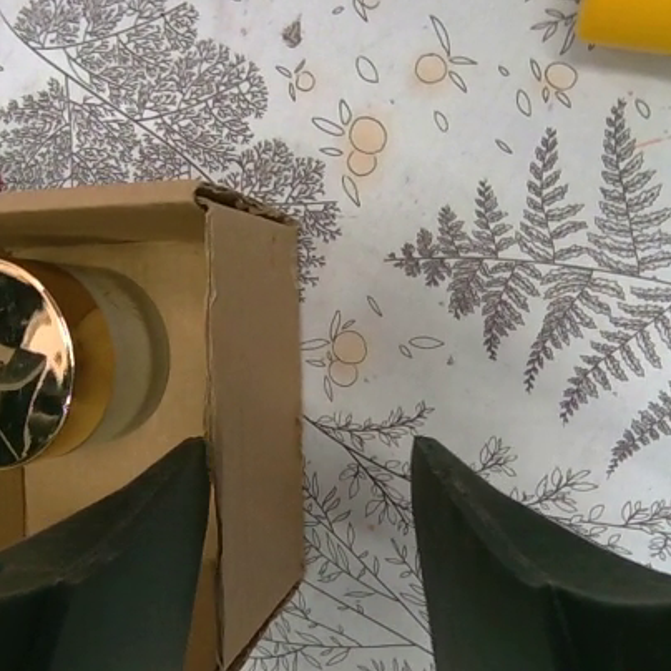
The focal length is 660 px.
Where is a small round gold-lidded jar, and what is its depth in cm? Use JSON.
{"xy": [34, 361], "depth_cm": 15.5}
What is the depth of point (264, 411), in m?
0.164
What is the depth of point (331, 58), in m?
0.183
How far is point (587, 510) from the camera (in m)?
0.176
